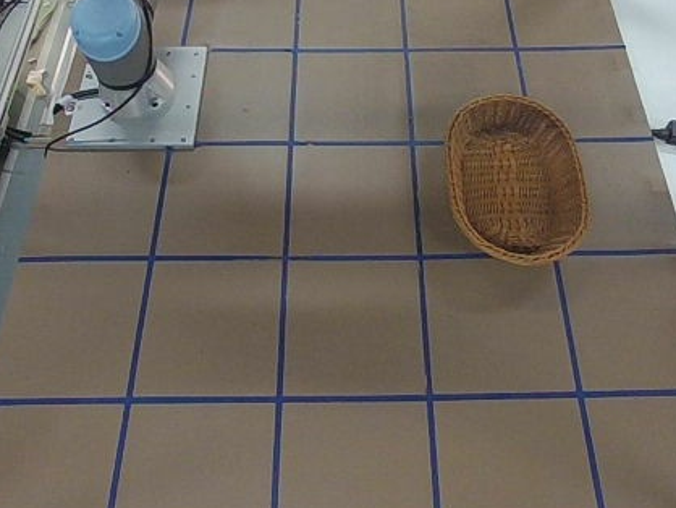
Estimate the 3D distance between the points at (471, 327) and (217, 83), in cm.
71.2
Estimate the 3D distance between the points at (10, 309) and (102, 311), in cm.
15.9
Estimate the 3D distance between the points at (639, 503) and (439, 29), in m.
0.95
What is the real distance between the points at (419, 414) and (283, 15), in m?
0.89
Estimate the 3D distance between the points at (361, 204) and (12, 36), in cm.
175.0
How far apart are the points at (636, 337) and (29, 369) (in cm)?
100.3
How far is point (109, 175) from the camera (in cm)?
115.0
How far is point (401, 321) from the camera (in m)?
1.01
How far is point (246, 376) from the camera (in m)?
0.96
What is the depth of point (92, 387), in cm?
95.7
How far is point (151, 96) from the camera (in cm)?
116.3
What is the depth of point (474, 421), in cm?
92.9
